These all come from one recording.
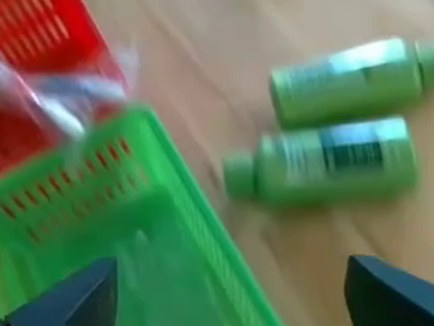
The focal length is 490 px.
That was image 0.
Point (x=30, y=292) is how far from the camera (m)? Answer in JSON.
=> {"value_m": 0.256}
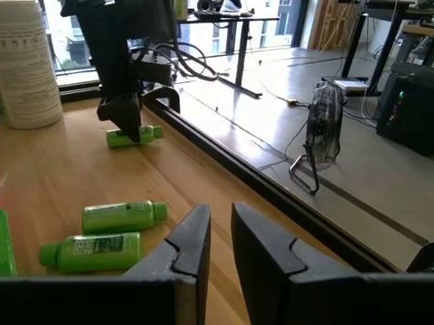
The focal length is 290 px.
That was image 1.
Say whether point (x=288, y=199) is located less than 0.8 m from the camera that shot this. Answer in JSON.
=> {"value": true}
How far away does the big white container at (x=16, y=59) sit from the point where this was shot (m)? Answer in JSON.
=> {"value_m": 0.458}
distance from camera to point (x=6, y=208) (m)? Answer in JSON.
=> {"value_m": 0.349}
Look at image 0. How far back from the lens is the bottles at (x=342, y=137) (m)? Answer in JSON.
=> {"value_m": 0.256}
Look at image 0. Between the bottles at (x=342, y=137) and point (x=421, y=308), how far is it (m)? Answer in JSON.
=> {"value_m": 0.185}
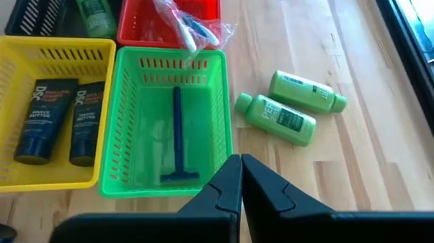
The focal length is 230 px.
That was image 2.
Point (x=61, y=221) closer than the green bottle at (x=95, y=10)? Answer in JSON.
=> {"value": true}
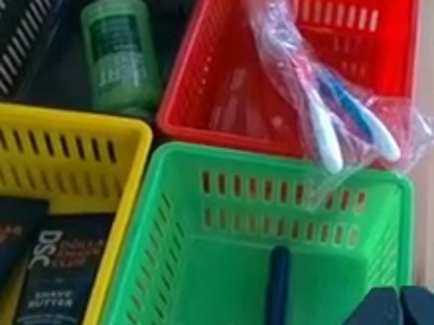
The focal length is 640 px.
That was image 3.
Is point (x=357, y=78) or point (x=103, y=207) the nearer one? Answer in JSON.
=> {"value": "point (x=103, y=207)"}
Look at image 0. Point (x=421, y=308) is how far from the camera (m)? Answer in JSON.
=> {"value_m": 0.078}
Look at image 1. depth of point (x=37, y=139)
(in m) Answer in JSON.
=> {"value_m": 0.498}
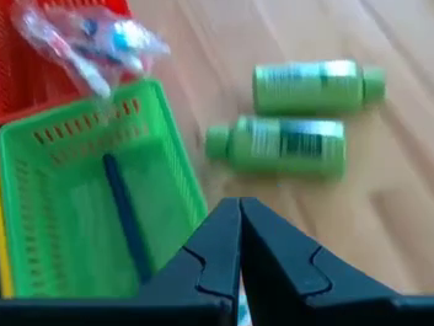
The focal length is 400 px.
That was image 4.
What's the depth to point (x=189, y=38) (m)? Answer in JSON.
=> {"value_m": 0.353}
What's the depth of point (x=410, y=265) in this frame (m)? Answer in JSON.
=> {"value_m": 0.265}
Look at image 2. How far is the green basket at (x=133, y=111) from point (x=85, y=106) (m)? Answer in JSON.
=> {"value_m": 0.050}
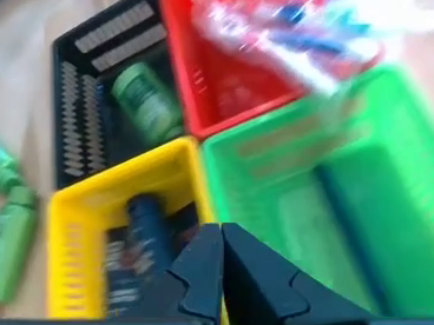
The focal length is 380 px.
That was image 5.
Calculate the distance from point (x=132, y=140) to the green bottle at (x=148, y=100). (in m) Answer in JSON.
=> {"value_m": 0.043}
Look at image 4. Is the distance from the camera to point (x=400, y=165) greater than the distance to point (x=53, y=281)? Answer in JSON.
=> {"value": true}
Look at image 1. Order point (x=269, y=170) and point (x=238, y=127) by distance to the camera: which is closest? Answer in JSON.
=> {"value": "point (x=269, y=170)"}
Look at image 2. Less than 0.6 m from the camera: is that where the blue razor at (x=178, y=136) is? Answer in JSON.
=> {"value": true}
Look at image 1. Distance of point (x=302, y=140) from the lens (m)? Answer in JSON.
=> {"value_m": 2.427}
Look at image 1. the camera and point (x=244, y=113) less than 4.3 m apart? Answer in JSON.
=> {"value": true}
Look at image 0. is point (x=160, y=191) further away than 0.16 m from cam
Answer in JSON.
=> {"value": true}
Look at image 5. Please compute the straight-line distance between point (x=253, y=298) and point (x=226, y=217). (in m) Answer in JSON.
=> {"value_m": 0.139}
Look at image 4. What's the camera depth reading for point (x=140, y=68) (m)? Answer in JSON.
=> {"value_m": 0.264}
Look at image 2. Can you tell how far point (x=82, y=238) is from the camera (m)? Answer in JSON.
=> {"value_m": 0.035}
